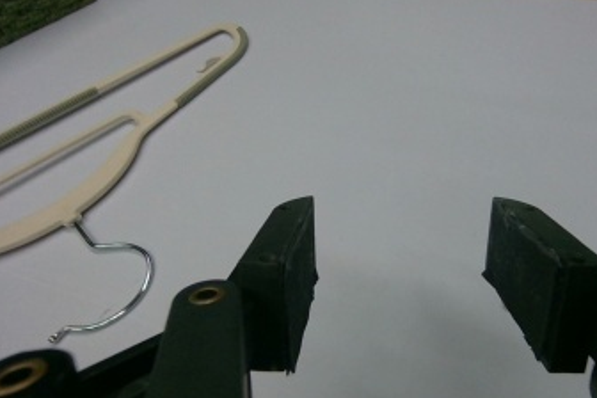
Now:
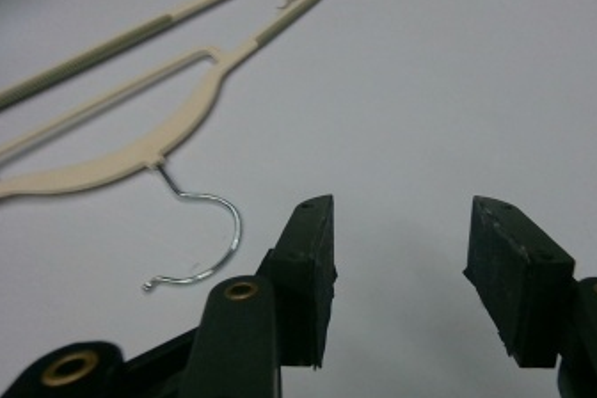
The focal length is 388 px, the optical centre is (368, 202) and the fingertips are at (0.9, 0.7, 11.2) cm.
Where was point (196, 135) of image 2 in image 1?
[115, 191]
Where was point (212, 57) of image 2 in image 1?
[134, 120]
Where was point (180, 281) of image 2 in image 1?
[90, 327]
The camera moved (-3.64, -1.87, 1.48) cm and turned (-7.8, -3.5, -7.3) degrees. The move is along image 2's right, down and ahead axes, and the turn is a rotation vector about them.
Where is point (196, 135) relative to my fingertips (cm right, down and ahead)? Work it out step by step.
In image 1: (115, 191)
Lens distortion: small
Corrected for the turn = (115, 191) rotated by (7.8, 3.5, 7.3) degrees = (150, 109)
Disparity in x = 150 - 196 = -46 px
Pixels from centre = 150 - 368 = -218 px
Depth = (focal length × move right - pixels from centre × move ahead) / disparity = (388 × (-3.64) - (-218) × 1.48) / (-46) = (-1412.32 - (-322.64)) / (-46) = -1089.68 / (-46) = 23.7 cm
Right of the camera = (x - centre x) × depth / focal length = (196 - 368) × 23.7 / 388 = -10.5 cm
Down from the camera = (y - centre y) × depth / focal length = (135 - 202) × 23.7 / 388 = -4.1 cm
Offset = (right, down, depth) - fingertips = (-10.5, -4.1, 23.7) - (0.9, 0.7, 11.2) = (-11.4, -4.8, 12.5) cm
Between the fingers? no
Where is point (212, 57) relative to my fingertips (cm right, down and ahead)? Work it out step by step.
In image 1: (134, 120)
Lens distortion: small
Corrected for the turn = (134, 120) rotated by (7.8, 3.5, 7.3) degrees = (171, 38)
Disparity in x = 171 - 212 = -41 px
Pixels from centre = 171 - 368 = -197 px
Depth = (focal length × move right - pixels from centre × move ahead) / disparity = (388 × (-3.64) - (-197) × 1.48) / (-41) = (-1412.32 - (-291.56)) / (-41) = -1120.76 / (-41) = 27.3 cm
Right of the camera ≈ -11.1 cm
Down from the camera ≈ -10.3 cm
Offset = (right, down, depth) - fingertips = (-11.1, -10.3, 27.3) - (0.9, 0.7, 11.2) = (-12.0, -11.0, 16.1) cm
Between the fingers? no
